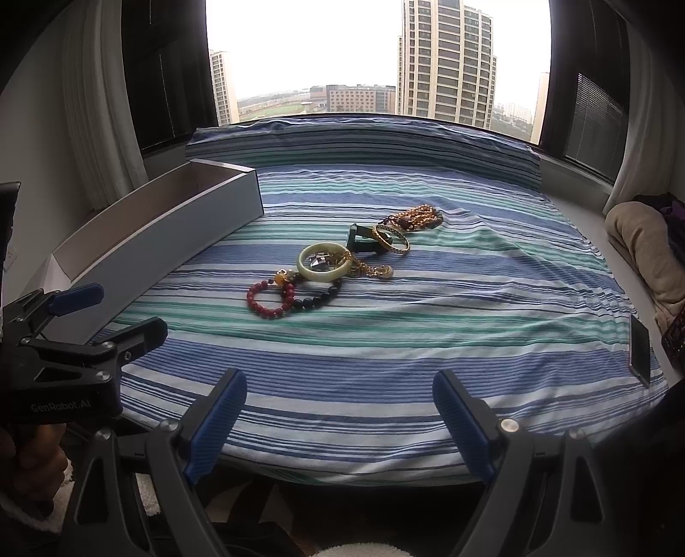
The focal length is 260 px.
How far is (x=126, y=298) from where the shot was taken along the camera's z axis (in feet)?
1.075

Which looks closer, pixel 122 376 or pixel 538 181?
pixel 122 376

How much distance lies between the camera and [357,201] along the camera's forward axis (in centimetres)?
52.7

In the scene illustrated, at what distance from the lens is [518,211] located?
0.521 meters

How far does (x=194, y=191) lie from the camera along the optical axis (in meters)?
0.610

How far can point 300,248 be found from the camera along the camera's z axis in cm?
41.4

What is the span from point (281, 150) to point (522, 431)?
0.829m

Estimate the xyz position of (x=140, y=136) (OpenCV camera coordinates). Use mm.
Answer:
(-873, -689, 736)

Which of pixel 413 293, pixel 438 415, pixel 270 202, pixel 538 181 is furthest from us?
pixel 538 181

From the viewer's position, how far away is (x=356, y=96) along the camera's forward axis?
710mm

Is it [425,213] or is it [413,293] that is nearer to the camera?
[413,293]

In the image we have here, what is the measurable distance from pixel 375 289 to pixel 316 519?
0.326 meters

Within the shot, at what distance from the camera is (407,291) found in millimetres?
342

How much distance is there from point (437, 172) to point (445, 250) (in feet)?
1.240

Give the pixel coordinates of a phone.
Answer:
(640, 351)

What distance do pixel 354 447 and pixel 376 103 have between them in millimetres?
949

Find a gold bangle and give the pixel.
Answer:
(391, 238)

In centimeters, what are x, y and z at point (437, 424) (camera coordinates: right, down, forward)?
(9.4, 12.5, 21.8)

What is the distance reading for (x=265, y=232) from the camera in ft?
1.491
